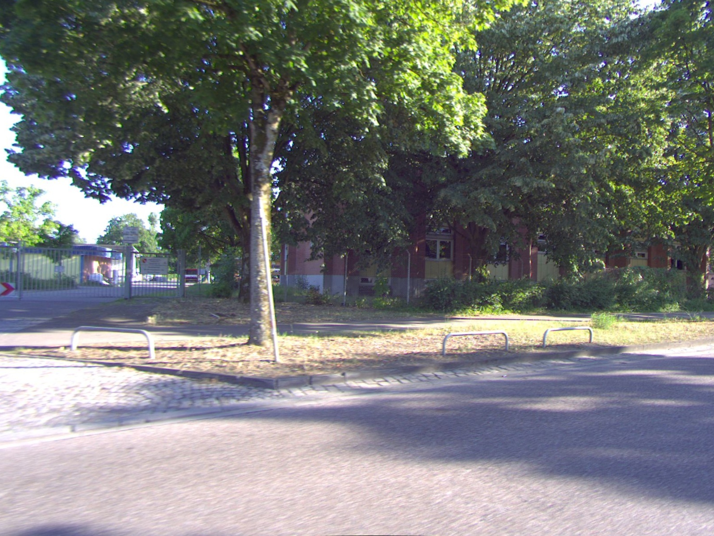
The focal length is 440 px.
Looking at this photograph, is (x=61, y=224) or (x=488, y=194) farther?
(x=61, y=224)

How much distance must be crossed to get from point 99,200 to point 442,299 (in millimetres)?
14017

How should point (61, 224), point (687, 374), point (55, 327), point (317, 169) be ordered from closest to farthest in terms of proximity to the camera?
1. point (687, 374)
2. point (55, 327)
3. point (317, 169)
4. point (61, 224)

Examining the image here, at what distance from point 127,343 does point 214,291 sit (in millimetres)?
12608

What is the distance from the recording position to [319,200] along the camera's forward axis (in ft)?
58.9

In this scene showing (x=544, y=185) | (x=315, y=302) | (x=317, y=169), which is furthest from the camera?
(x=315, y=302)

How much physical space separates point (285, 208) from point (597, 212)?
38.4ft

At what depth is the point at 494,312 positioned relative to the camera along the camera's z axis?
1548cm

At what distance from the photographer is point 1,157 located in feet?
45.5

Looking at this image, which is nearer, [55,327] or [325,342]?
[325,342]

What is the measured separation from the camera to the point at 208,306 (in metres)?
14.2

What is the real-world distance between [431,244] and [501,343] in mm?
26976

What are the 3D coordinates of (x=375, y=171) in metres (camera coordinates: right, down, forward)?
(0.55, -2.71, 12.88)

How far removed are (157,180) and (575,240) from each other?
15047 mm

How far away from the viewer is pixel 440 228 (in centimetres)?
3139

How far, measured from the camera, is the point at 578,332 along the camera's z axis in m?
10.3

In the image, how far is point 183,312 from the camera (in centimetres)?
1255

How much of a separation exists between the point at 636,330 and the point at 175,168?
44.8 ft

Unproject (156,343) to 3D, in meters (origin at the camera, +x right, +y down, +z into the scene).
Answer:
(-3.59, 1.31, 8.07)

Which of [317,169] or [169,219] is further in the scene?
[169,219]

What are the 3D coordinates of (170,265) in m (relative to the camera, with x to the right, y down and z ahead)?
(-8.72, -0.13, 21.11)

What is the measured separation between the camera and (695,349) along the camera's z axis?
9.36 m

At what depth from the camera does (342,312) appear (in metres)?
14.2
